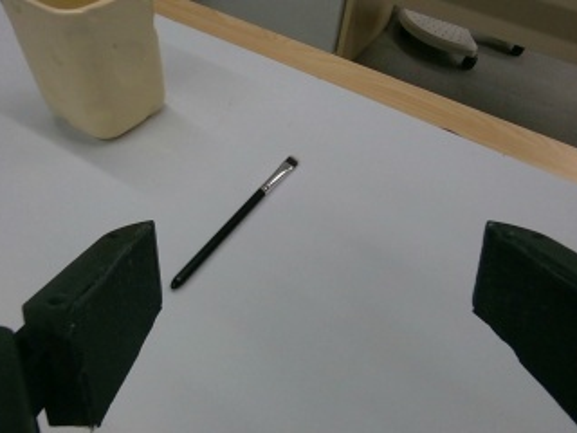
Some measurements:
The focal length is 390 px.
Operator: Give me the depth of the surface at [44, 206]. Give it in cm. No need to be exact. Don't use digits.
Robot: Twenty-eight centimetres
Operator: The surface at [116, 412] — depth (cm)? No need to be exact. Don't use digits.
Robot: Twenty centimetres
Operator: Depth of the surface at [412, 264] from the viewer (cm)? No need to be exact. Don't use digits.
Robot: Twenty-eight centimetres
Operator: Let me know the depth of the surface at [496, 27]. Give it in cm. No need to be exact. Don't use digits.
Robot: One hundred twenty-four centimetres
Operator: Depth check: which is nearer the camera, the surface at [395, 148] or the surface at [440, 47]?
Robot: The surface at [395, 148]
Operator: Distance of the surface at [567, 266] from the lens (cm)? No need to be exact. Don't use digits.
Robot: Seven centimetres
